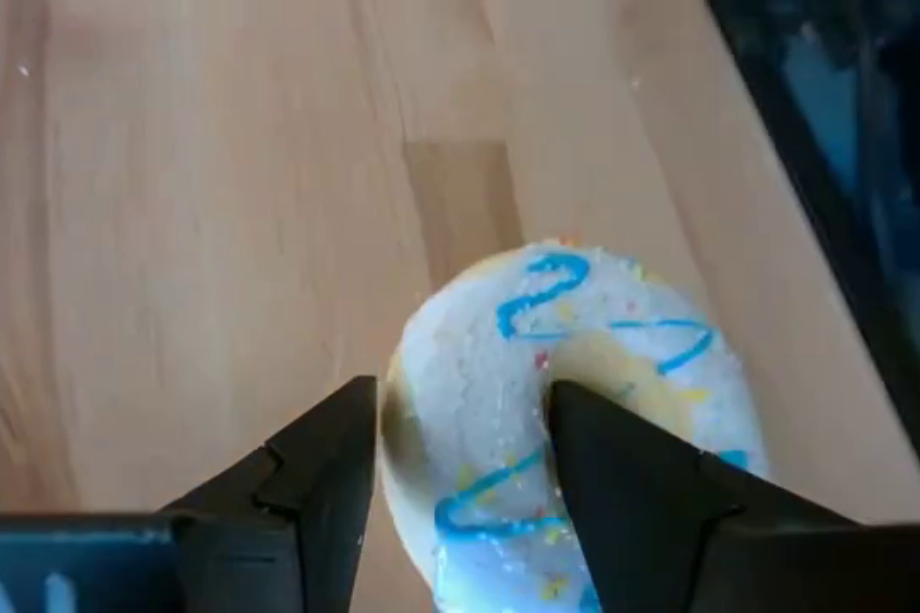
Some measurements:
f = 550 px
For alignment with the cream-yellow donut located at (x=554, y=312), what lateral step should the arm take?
0.015 m right
